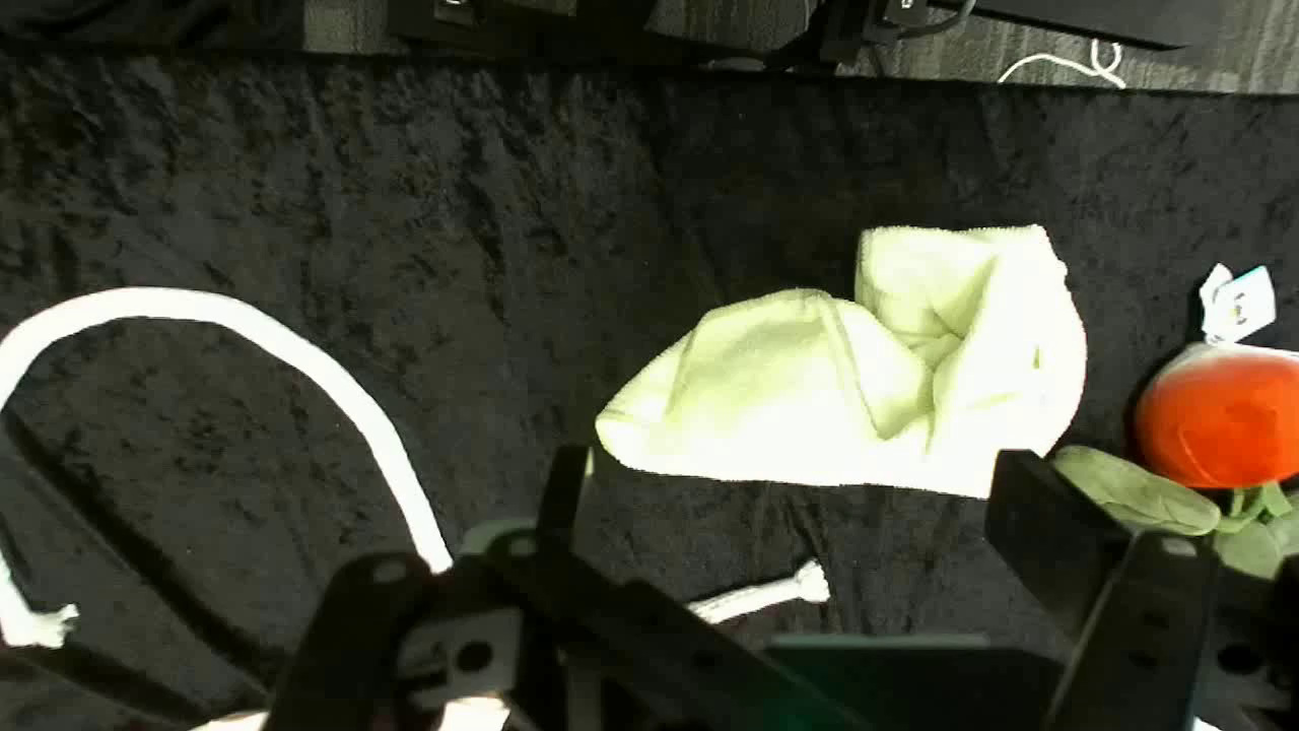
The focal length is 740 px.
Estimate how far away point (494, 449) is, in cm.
39.2
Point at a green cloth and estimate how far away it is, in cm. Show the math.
Location: (837, 400)
Endpoints: (650, 362), (1085, 362)
Span in the image = 1085 - 650 = 435 px
True span: about 20.7 cm
Distance = focal length * true span / span in the image = 740 * 20.7 / 435 = 35.2 cm
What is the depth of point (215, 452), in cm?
37.8
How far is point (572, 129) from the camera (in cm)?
35.9
